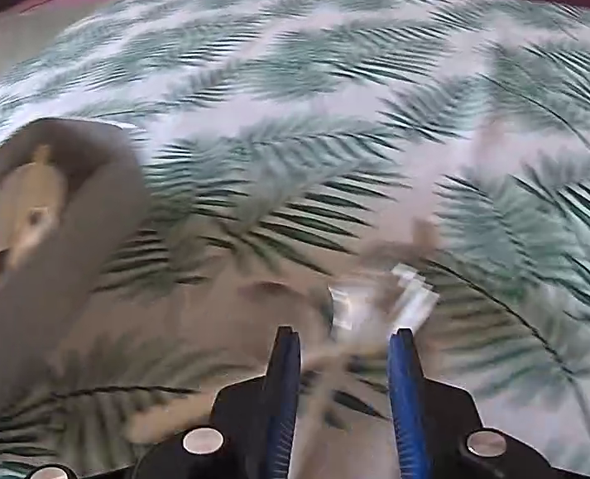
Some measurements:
Measured from the camera, pixel (151,69) is 48.7 cm away.
The estimated depth of pixel (491,470) from the camera is 7.0 cm.
Measured from the camera, pixel (171,304) is 26.0 cm away.
The camera is separated from pixel (210,107) by 40.5 cm.
From where the picture was taken, pixel (428,293) is about 21.7 cm away.
Measured in 3D, the distance from pixel (171,304) to pixel (60,324) is 6.5 cm.
